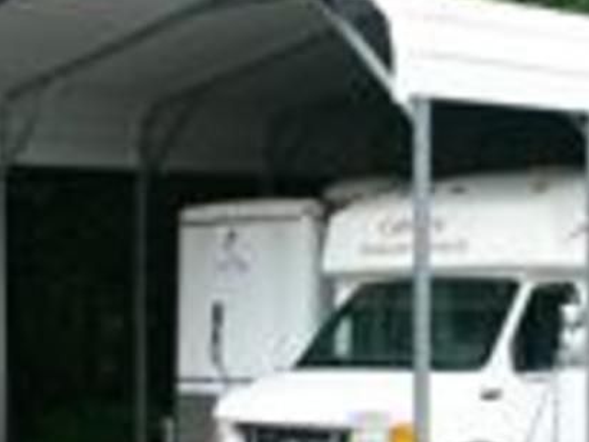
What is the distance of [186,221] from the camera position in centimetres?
1974

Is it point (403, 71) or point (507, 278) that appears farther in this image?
point (507, 278)

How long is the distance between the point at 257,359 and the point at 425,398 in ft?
18.7

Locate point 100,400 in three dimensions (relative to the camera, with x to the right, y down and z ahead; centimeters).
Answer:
(-217, 202, 2579)

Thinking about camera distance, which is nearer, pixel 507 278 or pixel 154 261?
pixel 507 278

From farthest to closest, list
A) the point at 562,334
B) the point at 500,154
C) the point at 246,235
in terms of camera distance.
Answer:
the point at 500,154, the point at 246,235, the point at 562,334

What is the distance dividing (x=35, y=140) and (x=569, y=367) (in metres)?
5.92

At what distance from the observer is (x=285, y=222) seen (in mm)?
18437

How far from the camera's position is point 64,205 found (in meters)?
24.3

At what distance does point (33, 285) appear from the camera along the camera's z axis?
2504 centimetres

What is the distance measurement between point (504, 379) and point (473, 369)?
240mm

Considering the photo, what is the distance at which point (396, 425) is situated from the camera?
47.9 feet

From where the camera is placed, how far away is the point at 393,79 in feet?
44.0

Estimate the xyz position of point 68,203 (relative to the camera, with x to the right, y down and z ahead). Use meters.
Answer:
(-2.38, -0.18, 24.38)

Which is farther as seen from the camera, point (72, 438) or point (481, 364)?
point (72, 438)

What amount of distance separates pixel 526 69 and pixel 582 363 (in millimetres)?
2662

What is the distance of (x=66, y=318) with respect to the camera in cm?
2552

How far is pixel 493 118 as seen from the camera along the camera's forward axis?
22.7 metres

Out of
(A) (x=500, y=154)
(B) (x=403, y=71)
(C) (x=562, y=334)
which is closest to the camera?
(B) (x=403, y=71)

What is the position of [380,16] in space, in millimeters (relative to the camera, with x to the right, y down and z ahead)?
(538, -1272, 14276)

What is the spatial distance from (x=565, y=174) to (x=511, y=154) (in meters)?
6.89

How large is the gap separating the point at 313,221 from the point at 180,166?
11.1 feet

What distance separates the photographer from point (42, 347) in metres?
25.5
